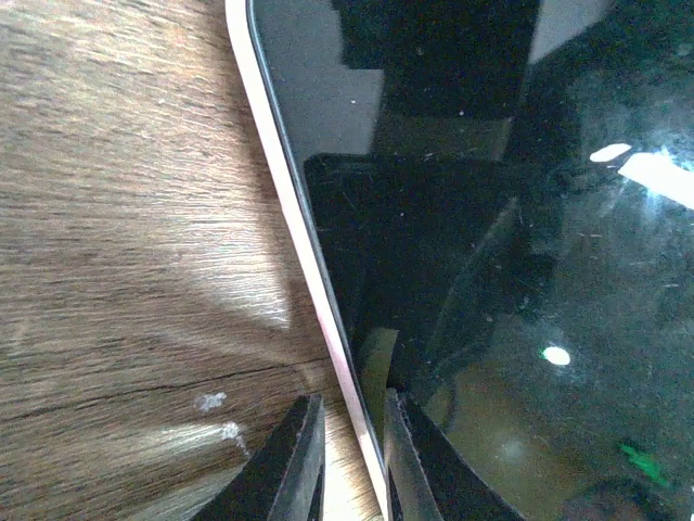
Query: If I'm looking through this camera, how far away is the point at column 280, row 100? Tell me briefly.
Result: Maybe 3.0 inches.
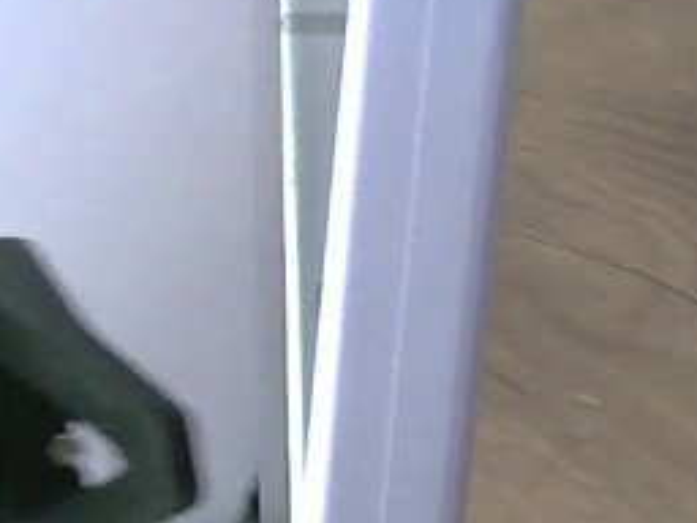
Query: If I'm looking through this camera, how far away is the point at column 412, row 178? Tell me briefly.
Result: Maybe 2.8 inches.
